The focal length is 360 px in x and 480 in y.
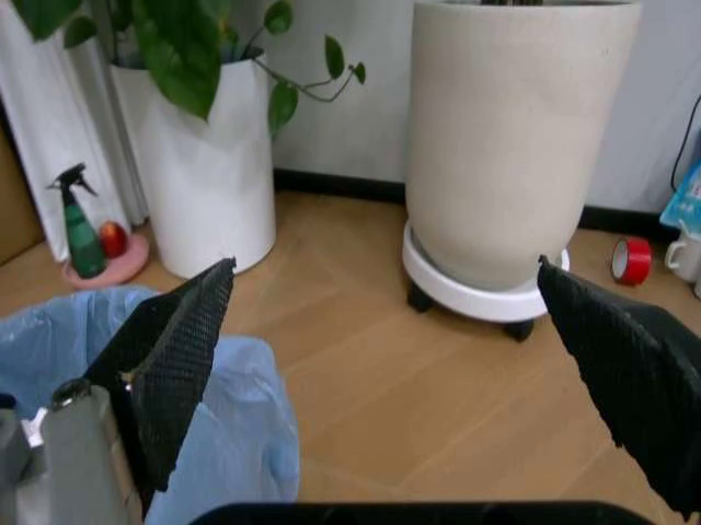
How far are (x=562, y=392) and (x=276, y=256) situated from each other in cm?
74.8

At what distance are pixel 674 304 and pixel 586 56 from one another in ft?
2.11

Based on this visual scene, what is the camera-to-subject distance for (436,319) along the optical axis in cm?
84.5

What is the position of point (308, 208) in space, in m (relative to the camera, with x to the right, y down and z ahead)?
(-0.136, -0.153, 1.242)

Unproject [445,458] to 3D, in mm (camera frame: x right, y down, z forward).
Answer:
(169, 249, 608)

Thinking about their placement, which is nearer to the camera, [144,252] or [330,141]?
[144,252]

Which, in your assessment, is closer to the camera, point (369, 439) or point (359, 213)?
point (369, 439)

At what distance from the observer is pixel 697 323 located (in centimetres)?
83.1

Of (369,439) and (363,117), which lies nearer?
(369,439)

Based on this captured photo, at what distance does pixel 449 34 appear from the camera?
59.6 centimetres

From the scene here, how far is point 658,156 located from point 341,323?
0.99m

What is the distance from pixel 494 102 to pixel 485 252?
8.46 inches

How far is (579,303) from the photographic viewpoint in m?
0.09

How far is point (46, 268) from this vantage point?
100.0 centimetres

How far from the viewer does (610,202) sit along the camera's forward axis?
1.09m

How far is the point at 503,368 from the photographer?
74.1 centimetres

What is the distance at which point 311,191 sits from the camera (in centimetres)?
132.8

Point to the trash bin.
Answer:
(236, 420)
